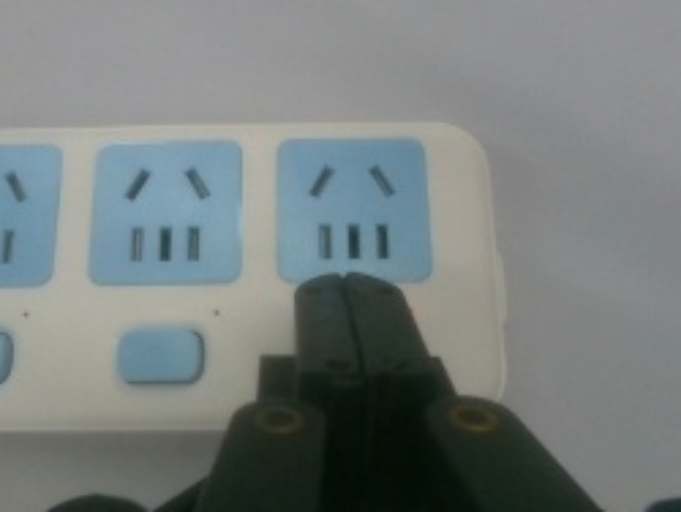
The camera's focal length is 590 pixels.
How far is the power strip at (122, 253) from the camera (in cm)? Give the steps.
True span ≈ 6.8 cm
Endpoints: (121, 130), (125, 429)
Apparent span = √((125 − 121)² + (429 − 130)²) = 299 px
Distance from the camera = focal length × true span ÷ apparent span = 590 × 6.8 ÷ 299 = 13.4 cm
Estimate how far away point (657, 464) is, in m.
0.149
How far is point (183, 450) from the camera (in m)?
0.150
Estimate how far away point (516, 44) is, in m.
0.173
